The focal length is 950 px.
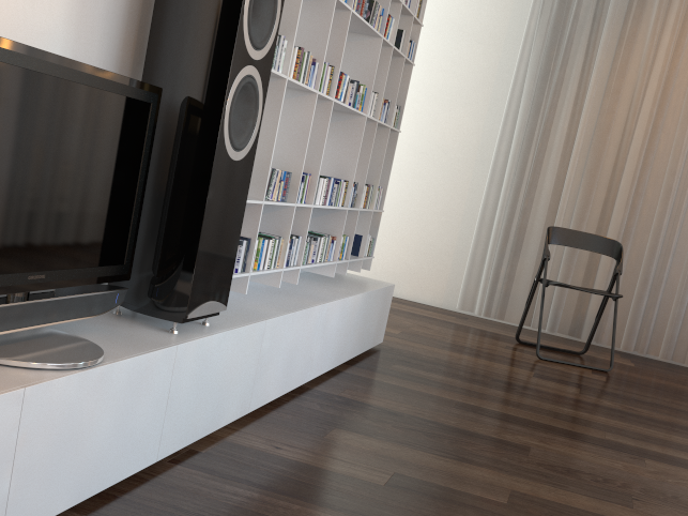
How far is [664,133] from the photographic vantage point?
20.5ft

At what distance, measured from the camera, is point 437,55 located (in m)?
6.93

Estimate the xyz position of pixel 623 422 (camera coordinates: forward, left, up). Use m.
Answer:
(4.16, -1.25, -0.73)

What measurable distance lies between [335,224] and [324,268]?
0.64 ft

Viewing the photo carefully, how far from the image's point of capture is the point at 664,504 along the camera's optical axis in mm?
2978

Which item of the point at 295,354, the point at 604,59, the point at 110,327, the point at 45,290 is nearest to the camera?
the point at 45,290

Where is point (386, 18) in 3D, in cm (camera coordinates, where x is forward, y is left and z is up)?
(402, -18, 99)

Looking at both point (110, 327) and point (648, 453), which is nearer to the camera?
point (110, 327)

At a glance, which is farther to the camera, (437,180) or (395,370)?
(437,180)

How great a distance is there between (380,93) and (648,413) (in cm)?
199

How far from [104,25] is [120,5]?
0.28ft

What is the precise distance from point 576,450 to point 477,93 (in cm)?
389

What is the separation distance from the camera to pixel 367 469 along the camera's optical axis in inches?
107

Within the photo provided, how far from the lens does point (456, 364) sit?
15.6ft

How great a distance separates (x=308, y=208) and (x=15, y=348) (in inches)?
70.8

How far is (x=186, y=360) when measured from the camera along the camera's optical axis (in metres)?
2.41

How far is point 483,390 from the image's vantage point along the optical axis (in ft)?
13.9

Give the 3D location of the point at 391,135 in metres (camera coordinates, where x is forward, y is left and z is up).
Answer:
(4.71, -0.23, 0.60)

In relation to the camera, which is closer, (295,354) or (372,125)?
(295,354)

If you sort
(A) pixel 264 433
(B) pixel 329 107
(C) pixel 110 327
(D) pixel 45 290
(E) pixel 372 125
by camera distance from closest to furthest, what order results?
(D) pixel 45 290, (C) pixel 110 327, (A) pixel 264 433, (B) pixel 329 107, (E) pixel 372 125

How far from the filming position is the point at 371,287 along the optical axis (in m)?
4.44

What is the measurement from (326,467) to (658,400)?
9.28 ft

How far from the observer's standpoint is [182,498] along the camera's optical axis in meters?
2.21
